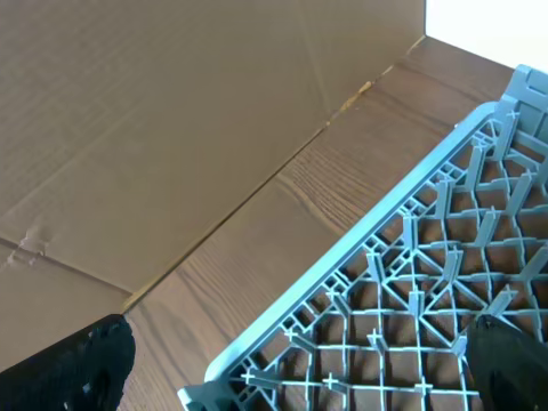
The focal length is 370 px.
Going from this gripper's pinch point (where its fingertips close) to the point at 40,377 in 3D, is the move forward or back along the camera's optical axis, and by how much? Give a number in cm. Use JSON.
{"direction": "back", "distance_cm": 2.6}

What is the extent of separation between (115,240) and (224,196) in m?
0.146

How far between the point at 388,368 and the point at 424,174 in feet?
0.749

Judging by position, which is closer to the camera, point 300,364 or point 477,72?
point 300,364

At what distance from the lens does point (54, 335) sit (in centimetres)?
47.2

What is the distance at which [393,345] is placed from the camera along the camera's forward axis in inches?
15.05

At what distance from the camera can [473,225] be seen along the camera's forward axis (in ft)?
1.359

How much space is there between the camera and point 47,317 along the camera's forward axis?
0.450m

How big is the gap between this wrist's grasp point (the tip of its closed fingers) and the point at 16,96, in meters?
0.315

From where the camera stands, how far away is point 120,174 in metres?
0.397

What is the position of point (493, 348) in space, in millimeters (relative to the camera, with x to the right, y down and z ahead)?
(49, 32, 80)

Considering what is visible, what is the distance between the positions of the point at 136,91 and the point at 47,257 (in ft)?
0.658

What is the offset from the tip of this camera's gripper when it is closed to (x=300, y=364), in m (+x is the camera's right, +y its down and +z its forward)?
(0.025, 0.140, 0.306)

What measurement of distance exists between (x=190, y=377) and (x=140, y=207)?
8.23 inches

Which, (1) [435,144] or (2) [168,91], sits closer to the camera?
(2) [168,91]

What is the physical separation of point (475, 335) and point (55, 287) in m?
0.456

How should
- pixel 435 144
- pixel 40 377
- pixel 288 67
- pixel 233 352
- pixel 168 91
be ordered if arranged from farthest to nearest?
pixel 435 144 > pixel 288 67 > pixel 233 352 > pixel 168 91 > pixel 40 377

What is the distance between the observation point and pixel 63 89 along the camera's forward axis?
0.318 metres

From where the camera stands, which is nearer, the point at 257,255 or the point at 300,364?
the point at 300,364

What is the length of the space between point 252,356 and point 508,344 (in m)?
0.375

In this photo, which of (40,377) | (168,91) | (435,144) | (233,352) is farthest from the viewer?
(435,144)

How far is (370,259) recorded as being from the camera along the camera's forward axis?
1.365 feet

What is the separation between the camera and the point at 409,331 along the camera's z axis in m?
0.383

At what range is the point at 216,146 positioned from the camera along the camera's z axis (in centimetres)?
45.5

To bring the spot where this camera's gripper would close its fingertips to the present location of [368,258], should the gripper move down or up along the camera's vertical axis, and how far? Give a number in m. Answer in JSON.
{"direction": "down", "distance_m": 0.027}

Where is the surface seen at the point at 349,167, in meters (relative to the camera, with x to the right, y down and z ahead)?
(0.107, -0.054, 0.517)

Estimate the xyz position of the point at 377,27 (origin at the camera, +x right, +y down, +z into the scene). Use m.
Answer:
(0.146, -0.250, 0.511)
